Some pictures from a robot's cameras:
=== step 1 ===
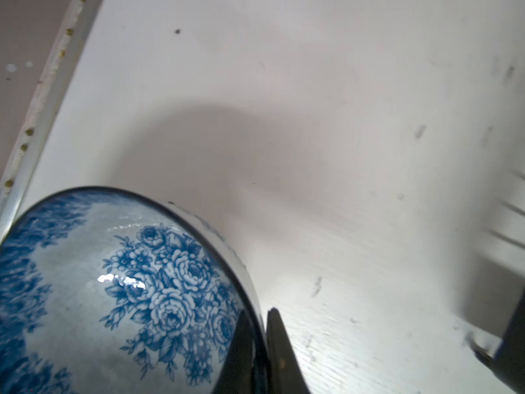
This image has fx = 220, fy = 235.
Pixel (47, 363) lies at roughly 10.4 cm from the camera.
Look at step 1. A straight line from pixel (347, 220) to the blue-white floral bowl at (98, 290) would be 14.5 cm long.
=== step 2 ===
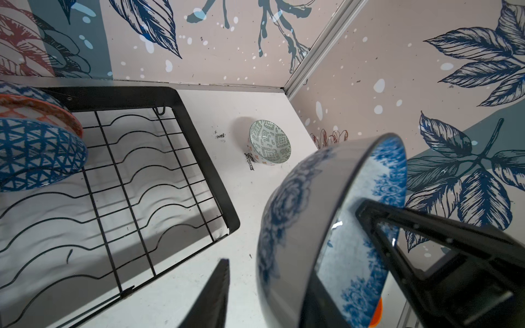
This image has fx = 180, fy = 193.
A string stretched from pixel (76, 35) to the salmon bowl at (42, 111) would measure 21.2 cm.
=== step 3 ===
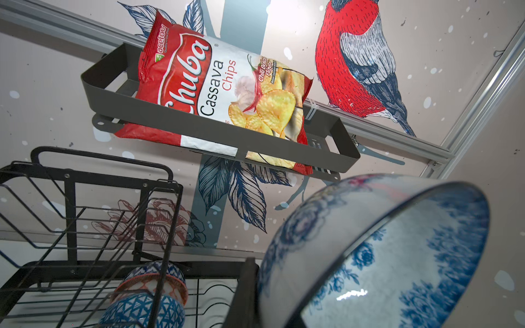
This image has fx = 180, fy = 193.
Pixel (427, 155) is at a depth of 49.1 cm.
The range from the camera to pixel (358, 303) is 12.1 cm.
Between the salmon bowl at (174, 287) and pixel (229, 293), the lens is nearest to the salmon bowl at (174, 287).
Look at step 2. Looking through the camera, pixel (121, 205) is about 27.8 cm away.
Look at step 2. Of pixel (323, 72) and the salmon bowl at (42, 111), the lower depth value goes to the salmon bowl at (42, 111).
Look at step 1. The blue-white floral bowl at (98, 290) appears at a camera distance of 11.8 cm.
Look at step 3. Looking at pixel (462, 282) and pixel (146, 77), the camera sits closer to pixel (462, 282).
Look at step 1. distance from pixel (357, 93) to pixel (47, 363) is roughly 20.6 cm
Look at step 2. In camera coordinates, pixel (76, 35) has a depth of 32.6 cm.
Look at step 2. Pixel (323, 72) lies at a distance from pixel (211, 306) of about 71.2 cm.
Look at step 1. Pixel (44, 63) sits 12.9 cm from the camera.
